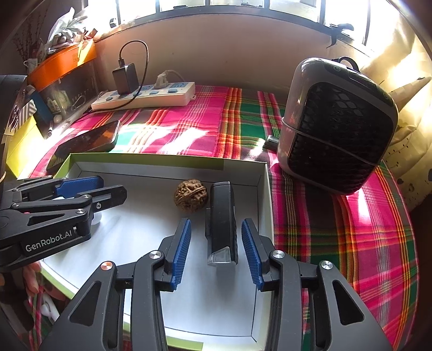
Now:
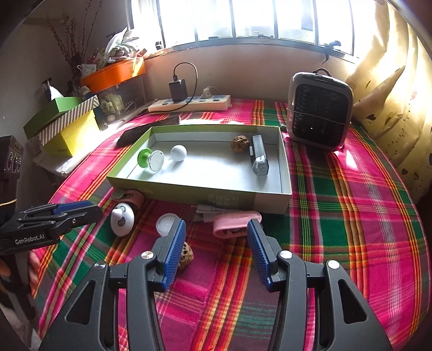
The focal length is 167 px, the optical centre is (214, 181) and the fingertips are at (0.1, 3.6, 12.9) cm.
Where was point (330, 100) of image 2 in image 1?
[363, 121]
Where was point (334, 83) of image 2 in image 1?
[375, 91]
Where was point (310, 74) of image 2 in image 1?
[338, 66]
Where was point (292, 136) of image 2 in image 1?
[286, 167]
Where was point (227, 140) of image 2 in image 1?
[175, 178]
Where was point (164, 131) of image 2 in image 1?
[88, 159]
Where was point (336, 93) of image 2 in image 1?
[376, 111]
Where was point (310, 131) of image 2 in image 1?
[317, 167]
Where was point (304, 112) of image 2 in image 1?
[316, 136]
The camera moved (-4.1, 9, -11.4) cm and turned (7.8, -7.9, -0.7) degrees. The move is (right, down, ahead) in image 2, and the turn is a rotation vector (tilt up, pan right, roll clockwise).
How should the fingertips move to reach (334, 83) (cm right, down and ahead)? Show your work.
Match in image 1: (375, 91)
Lens distortion: too large to triangulate
Depth ≈ 17.4 cm
Right of the camera ≈ 18.6 cm
Down from the camera ≈ -15.3 cm
Offset = (right, down, depth) − fingertips = (18.6, -15.3, 17.4) − (0.1, 3.6, 12.9) = (18.5, -18.9, 4.5) cm
Between the fingers? no
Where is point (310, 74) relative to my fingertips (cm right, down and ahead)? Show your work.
Match in image 1: (338, 66)
Lens distortion: large, but it mostly cancels out here
Without the rotation = (338, 66) rotated by (-7.8, 7.9, 0.7) degrees = (366, 87)
Shift in x = 366 − 310 = 56 px
Pixels from centre = 366 − 214 = 152 px
Depth = (focal length × move right − pixels from centre × move ahead) / shift = (167 × (-4.1) − 152 × (-11.4)) / 56 = (-684.7 − (-1732.8)) / 56 = 1048.1 / 56 = 18.7 cm
Right of the camera ≈ 14.9 cm
Down from the camera ≈ -16.6 cm
Offset = (right, down, depth) − fingertips = (14.9, -16.6, 18.7) − (0.1, 3.6, 12.9) = (14.8, -20.2, 5.8) cm
Between the fingers? no
